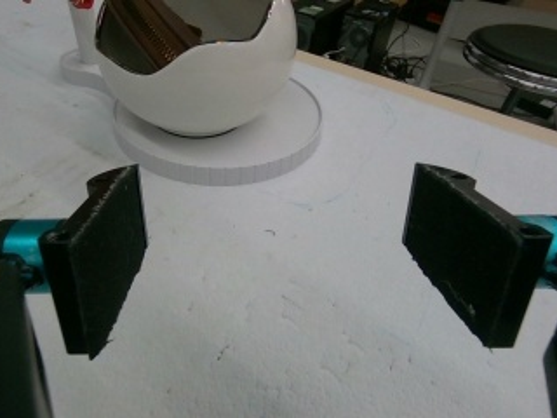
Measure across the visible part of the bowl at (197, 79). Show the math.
Actual size ≈ 12.0 cm
Edge pixels: (100, 68), (291, 68)
Size in pixels = 291 - 100 = 191 px
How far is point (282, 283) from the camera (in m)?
0.20
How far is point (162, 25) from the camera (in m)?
0.21
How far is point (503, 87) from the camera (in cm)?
186.6
